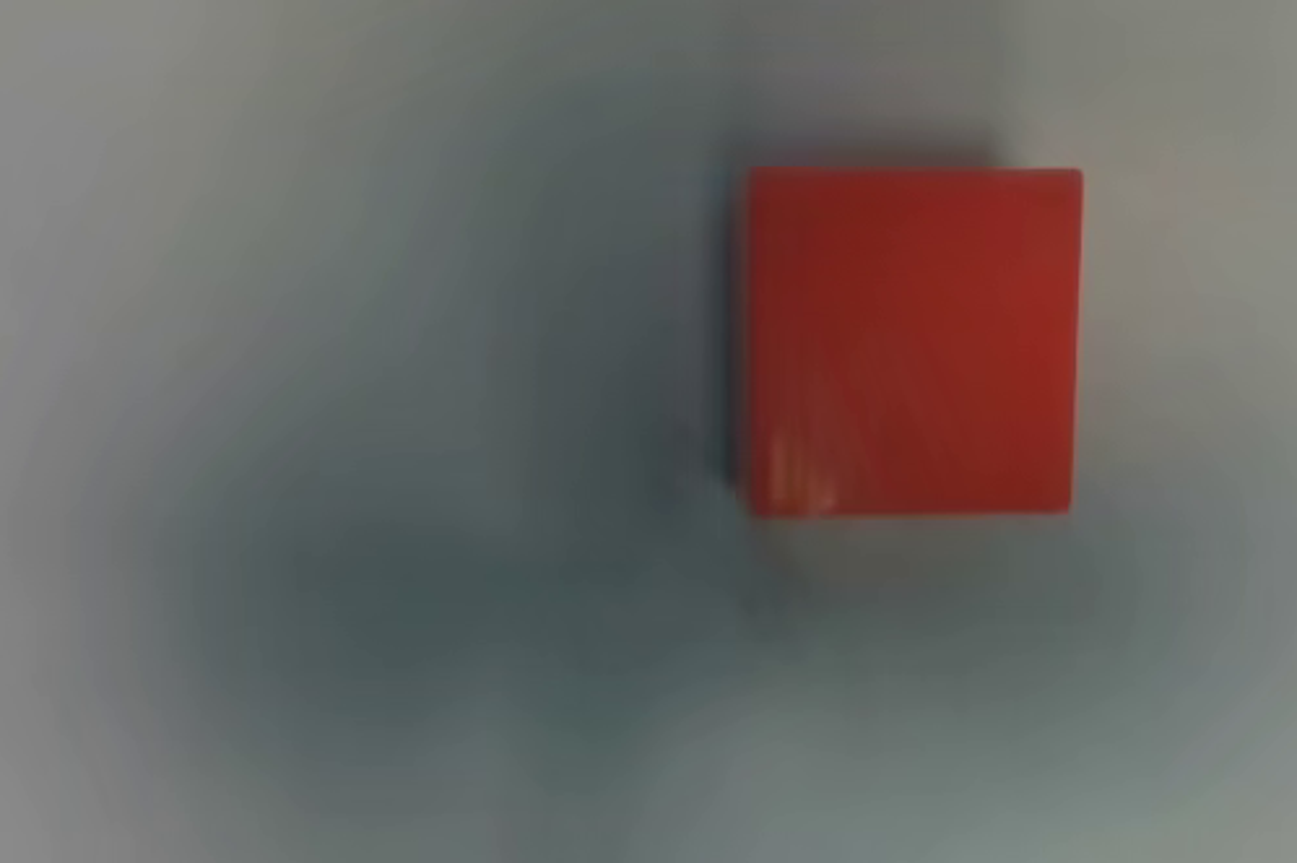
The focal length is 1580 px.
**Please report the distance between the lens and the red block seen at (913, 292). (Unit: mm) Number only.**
194

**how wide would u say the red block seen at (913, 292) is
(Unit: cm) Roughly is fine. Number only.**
4

